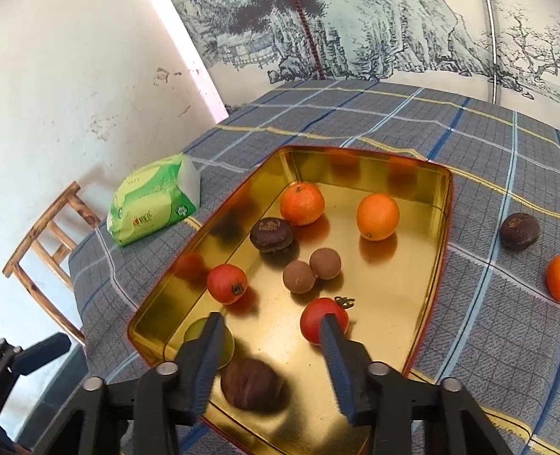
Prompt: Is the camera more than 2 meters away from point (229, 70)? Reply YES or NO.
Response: NO

